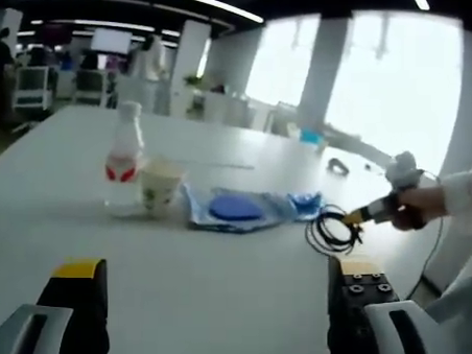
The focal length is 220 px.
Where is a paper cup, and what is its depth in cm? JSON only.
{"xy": [162, 175], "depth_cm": 32.0}
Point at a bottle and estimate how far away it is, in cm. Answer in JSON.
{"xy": [126, 152], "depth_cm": 29.3}
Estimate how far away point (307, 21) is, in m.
2.943
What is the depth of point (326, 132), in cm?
270.3
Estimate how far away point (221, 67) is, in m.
5.393
